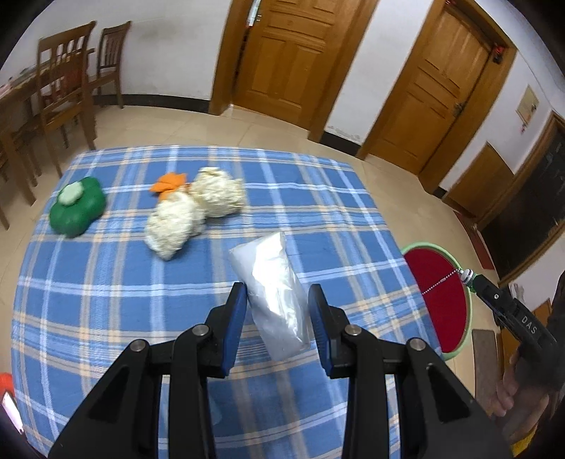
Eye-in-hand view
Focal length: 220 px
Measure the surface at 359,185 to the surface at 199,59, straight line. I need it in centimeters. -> about 172.1cm
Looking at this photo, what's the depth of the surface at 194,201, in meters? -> about 0.207m
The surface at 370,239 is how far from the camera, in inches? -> about 12.0in
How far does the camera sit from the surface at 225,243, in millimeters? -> about 239mm
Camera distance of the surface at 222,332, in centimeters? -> about 7.7cm
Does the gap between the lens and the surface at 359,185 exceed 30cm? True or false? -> true
